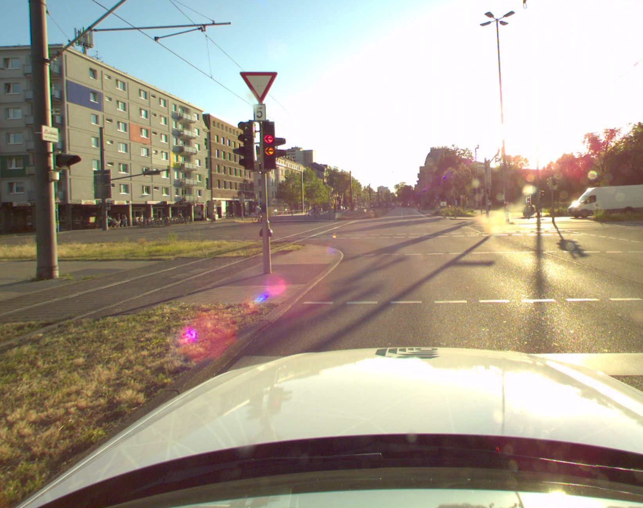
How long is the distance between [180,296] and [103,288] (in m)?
2.76

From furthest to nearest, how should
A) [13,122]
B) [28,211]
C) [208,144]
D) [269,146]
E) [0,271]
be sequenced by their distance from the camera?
[208,144] → [28,211] → [13,122] → [0,271] → [269,146]

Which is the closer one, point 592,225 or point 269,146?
point 269,146

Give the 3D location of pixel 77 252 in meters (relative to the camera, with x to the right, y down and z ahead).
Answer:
(-8.64, -0.22, 16.31)

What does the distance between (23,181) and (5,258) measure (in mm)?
42534

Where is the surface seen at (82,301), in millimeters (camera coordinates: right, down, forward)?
(-4134, 757, 8095)

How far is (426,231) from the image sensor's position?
20.4 meters

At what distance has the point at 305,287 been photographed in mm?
7425

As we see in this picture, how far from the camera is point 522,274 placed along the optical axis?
7.55m

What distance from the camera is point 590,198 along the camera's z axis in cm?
3085

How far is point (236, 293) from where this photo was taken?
7446 mm

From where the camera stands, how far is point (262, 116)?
8961mm

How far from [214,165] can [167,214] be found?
17.5 m

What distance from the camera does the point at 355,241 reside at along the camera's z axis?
16332 millimetres

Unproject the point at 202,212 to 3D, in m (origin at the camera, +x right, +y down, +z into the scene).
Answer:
(-21.40, -8.17, 77.69)

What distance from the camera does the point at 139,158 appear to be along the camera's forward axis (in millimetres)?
60518

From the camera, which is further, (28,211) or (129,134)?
(129,134)

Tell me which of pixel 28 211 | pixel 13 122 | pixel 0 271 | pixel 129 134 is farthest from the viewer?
pixel 129 134

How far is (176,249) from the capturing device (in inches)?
600

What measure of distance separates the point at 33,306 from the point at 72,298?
660mm

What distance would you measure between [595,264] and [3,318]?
37.1 ft

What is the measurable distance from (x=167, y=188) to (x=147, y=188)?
4490 mm

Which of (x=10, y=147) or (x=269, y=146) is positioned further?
(x=10, y=147)
